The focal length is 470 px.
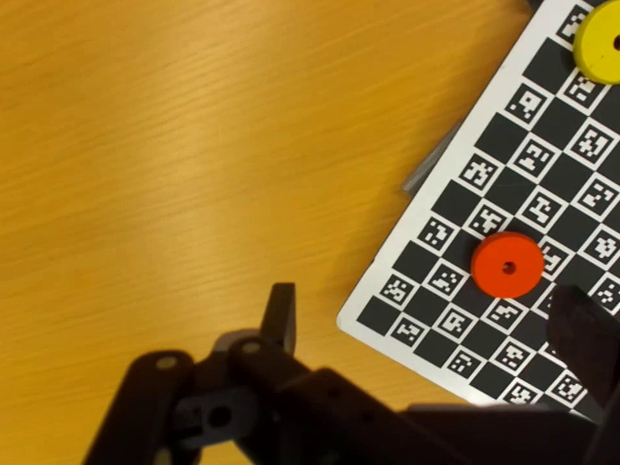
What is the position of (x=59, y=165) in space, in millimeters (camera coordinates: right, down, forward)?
(-165, -45, 323)

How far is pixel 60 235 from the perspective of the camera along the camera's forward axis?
33.7cm

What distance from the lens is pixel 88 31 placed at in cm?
29.4

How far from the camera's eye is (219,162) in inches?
11.74

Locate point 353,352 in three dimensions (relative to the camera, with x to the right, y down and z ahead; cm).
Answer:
(2.9, 7.9, 31.2)

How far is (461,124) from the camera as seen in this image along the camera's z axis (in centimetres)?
24.1

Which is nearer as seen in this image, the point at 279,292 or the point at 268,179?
the point at 279,292

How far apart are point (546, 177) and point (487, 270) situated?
5.7 centimetres

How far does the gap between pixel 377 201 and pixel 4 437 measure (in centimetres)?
36.6

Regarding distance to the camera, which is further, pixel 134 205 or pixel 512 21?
pixel 134 205

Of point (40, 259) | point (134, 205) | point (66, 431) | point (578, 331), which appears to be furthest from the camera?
point (66, 431)

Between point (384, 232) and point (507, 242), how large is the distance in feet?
0.236

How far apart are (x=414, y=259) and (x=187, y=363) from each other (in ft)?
0.590

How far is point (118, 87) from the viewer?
0.983 feet

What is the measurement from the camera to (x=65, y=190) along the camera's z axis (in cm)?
32.7

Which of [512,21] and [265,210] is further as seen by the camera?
[265,210]

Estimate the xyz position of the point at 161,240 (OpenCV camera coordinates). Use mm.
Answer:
(-98, 5, 322)

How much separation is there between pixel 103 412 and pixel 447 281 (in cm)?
28.3

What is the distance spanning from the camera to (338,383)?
0.310 ft

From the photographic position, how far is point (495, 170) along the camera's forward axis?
244 millimetres

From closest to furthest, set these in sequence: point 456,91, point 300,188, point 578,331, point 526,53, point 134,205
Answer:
point 578,331, point 526,53, point 456,91, point 300,188, point 134,205

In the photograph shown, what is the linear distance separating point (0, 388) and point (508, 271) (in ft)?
1.286

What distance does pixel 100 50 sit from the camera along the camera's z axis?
0.296 meters
